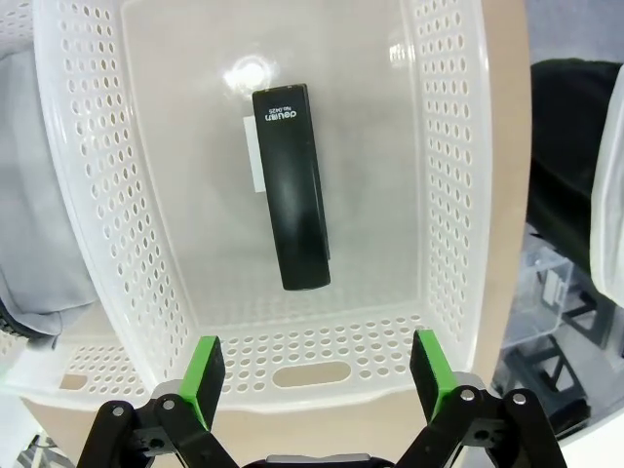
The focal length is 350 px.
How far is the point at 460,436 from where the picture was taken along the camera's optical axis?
8.2cm

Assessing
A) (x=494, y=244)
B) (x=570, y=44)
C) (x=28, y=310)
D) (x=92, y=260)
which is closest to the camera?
(x=92, y=260)

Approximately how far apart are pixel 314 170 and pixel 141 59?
0.446 feet

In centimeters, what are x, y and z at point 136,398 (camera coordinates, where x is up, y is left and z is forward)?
(-11.5, 13.1, 21.8)

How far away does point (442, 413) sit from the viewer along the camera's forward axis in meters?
0.091

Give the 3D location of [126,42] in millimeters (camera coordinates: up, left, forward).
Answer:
(129, 123, 181)

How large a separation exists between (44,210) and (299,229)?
0.599 feet

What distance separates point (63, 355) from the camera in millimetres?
255

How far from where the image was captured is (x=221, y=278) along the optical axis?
0.251m

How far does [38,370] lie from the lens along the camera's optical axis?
0.240 meters

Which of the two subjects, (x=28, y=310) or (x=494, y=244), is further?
(x=494, y=244)

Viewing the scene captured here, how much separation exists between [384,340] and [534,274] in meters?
1.155

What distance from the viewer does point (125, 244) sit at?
193mm

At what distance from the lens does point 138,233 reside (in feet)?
0.681

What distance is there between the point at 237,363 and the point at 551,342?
1568 mm

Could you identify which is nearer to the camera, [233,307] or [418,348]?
[418,348]

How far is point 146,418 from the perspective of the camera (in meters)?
0.089

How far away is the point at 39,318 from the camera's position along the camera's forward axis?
0.634ft

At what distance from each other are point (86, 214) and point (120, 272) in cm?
4.2

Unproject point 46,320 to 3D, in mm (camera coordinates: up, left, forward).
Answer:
(-57, 193, 197)

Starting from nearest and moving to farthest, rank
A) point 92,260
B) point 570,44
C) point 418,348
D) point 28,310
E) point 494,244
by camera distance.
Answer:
point 418,348, point 92,260, point 28,310, point 494,244, point 570,44

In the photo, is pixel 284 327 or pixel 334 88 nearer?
pixel 334 88
